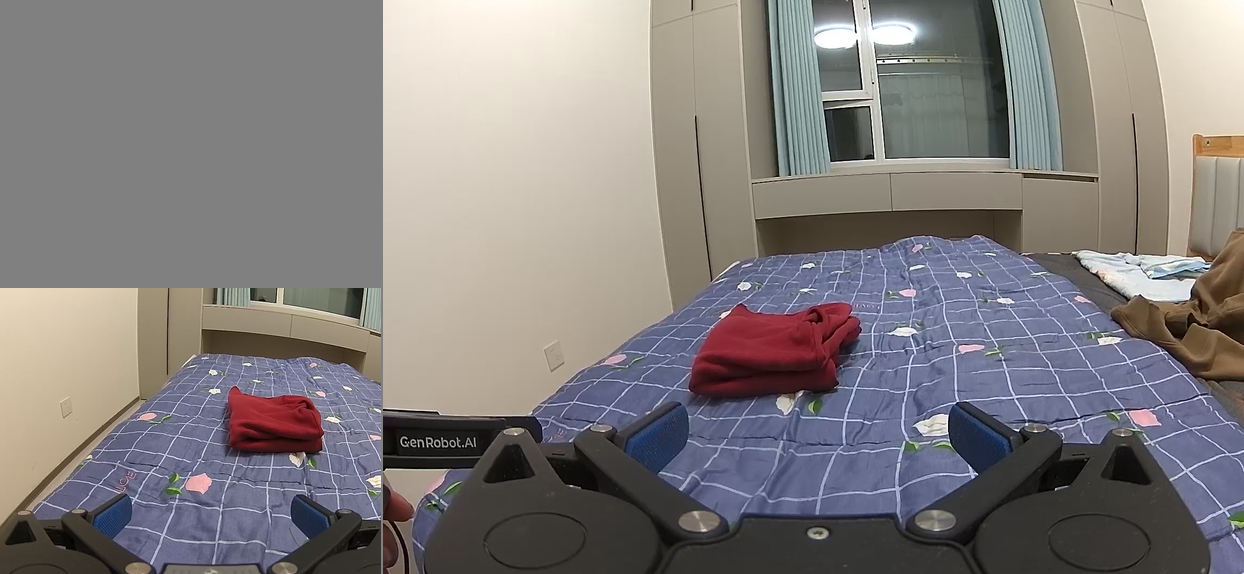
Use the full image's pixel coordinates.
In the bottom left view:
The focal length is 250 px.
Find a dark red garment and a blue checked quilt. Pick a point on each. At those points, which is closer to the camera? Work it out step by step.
Dark red garment: at (272, 423), depth ≈ 46.9 cm
Blue checked quilt: at (209, 471), depth ≈ 41.7 cm
Compare the depths: 41.7 < 46.9
Answer: blue checked quilt
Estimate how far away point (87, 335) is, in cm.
128.1
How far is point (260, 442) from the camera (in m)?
0.464
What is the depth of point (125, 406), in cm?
191.1
